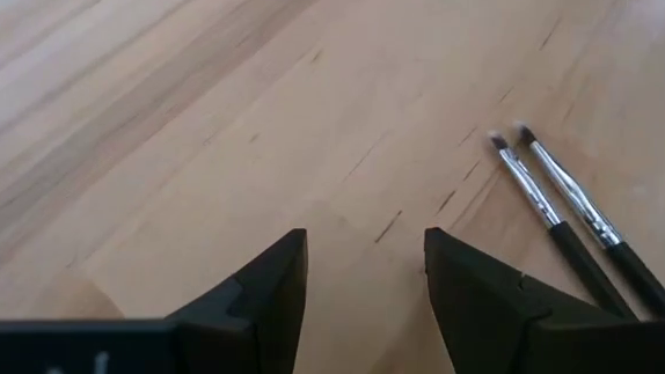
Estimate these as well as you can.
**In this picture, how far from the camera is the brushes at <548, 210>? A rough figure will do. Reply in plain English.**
Roughly 122 millimeters from the viewpoint.

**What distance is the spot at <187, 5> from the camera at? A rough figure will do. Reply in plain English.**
Close to 175 millimeters.

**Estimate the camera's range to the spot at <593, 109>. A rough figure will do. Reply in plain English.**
Around 143 millimeters.

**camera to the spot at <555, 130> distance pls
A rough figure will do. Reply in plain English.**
The depth is 139 millimeters.

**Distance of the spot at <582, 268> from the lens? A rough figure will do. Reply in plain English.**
114 millimeters, roughly.

